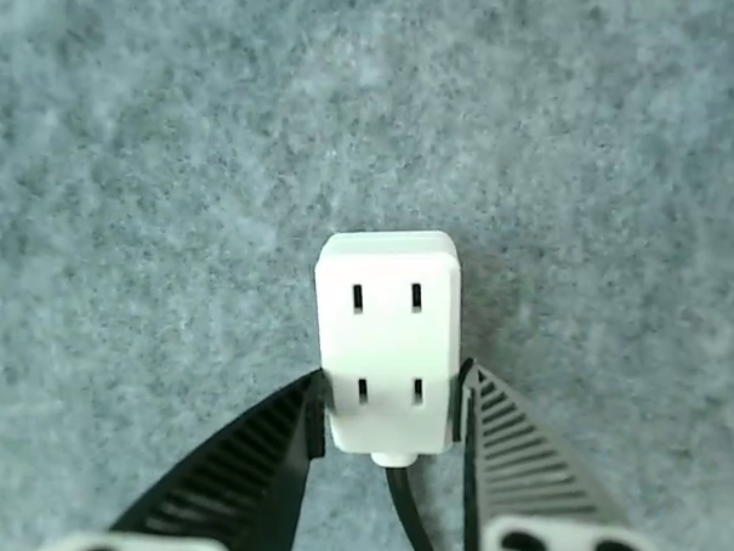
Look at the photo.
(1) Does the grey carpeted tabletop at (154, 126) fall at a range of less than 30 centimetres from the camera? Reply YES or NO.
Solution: YES
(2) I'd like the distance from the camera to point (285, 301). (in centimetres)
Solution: 15.5
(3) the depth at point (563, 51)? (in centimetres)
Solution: 13.1
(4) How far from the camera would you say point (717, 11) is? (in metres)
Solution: 0.126
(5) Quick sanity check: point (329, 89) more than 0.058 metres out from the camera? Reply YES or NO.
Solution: YES
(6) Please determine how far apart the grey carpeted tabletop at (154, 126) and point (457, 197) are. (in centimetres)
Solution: 8.0
